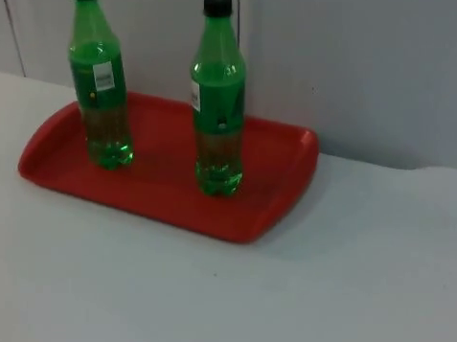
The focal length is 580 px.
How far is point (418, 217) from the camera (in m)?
0.698
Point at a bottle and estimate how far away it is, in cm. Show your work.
Location: (96, 62)
Endpoints: (74, 80), (122, 73)
Size in the image = √((122 - 74)² + (80 - 73)²) = 49 px
Physical size ≈ 5.9 cm
Distance from the camera = focal length · physical size / size in the image = 580 · 5.9 / 49 = 69.8 cm
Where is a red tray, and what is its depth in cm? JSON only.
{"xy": [157, 188], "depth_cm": 75.7}
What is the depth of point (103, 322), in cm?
59.3
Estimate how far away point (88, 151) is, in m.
0.823
